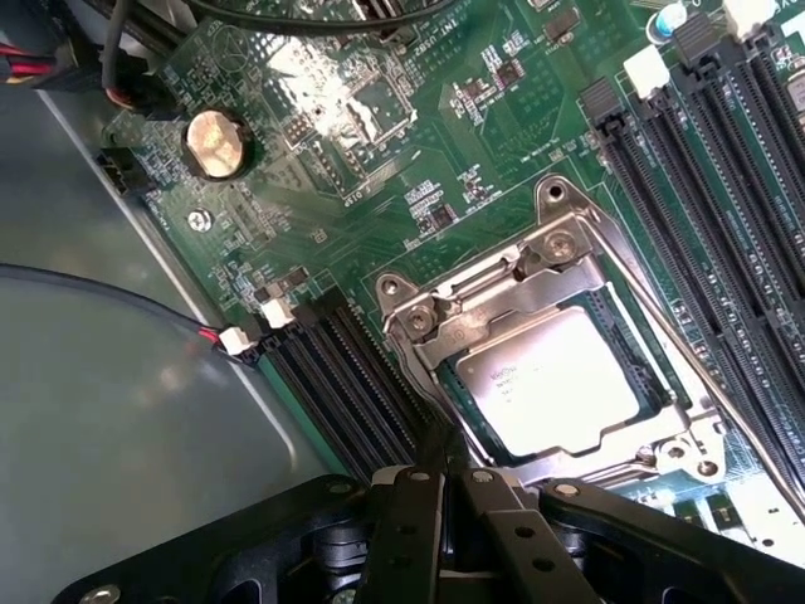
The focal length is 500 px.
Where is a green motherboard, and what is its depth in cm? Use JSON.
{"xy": [377, 164], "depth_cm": 14.6}
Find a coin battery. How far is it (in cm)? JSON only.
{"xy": [215, 140], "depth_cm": 15.3}
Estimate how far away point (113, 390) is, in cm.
13.9
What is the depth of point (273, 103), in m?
0.149
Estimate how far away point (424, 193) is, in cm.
14.5
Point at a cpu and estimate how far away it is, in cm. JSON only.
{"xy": [555, 378], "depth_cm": 14.4}
